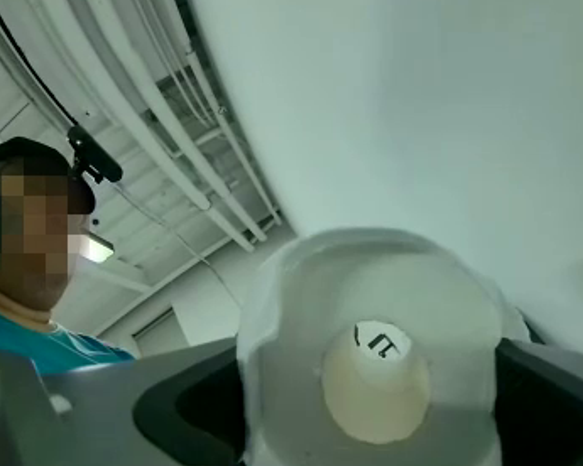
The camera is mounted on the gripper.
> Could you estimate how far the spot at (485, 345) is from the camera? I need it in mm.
73 mm.
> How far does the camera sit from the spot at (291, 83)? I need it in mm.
369 mm.
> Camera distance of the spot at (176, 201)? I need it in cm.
228.3 cm.
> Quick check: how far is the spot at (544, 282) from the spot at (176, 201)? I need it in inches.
97.6 in.
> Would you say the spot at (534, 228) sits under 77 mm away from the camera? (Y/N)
N.
